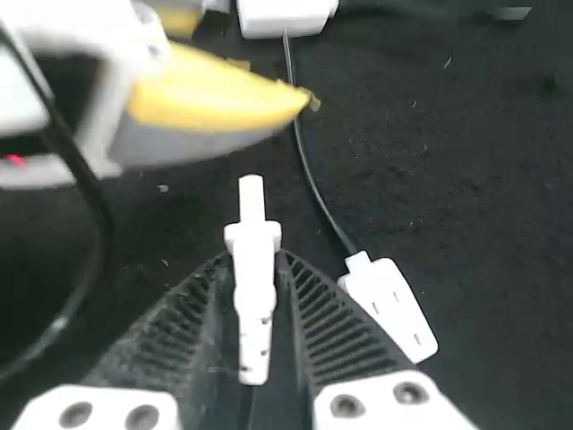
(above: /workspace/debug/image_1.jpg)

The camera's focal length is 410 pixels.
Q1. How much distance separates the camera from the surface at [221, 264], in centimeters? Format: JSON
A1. {"result_cm": 12.3}

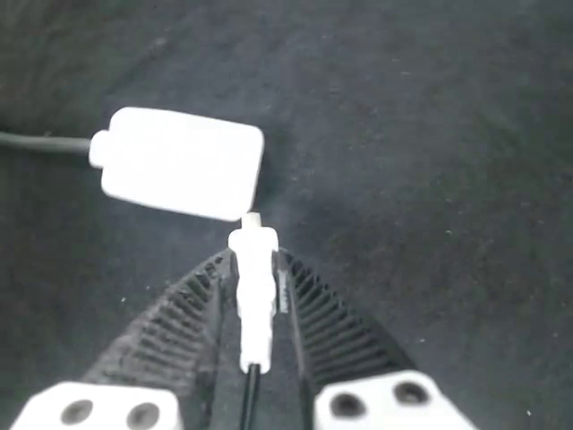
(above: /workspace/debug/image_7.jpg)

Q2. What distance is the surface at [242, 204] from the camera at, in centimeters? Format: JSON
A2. {"result_cm": 13.7}

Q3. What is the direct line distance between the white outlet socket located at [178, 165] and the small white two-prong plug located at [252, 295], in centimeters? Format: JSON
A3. {"result_cm": 4.9}

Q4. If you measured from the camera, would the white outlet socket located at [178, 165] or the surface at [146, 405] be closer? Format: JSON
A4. {"result": "surface at [146, 405]"}

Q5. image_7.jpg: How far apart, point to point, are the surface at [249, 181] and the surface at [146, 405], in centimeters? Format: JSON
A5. {"result_cm": 7.8}

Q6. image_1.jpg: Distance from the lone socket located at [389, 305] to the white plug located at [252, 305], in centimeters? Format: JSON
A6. {"result_cm": 10.1}

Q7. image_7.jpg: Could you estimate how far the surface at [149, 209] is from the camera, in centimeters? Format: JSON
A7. {"result_cm": 15.5}

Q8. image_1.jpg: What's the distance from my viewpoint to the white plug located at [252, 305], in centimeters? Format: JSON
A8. {"result_cm": 11.4}

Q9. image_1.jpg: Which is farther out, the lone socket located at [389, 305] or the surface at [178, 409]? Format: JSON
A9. {"result": "lone socket located at [389, 305]"}

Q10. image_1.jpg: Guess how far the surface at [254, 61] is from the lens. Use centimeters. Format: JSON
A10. {"result_cm": 23.1}

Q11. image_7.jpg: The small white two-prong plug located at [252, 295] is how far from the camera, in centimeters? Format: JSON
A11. {"result_cm": 11.8}

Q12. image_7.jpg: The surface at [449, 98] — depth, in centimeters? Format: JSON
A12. {"result_cm": 15.2}

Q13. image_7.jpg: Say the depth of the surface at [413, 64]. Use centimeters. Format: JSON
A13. {"result_cm": 14.9}

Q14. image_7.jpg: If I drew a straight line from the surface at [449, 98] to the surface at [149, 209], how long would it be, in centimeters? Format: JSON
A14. {"result_cm": 12.0}

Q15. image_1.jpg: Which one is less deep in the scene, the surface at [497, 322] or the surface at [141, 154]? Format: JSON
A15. {"result": "surface at [141, 154]"}

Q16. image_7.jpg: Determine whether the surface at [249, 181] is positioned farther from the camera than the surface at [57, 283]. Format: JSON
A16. {"result": false}

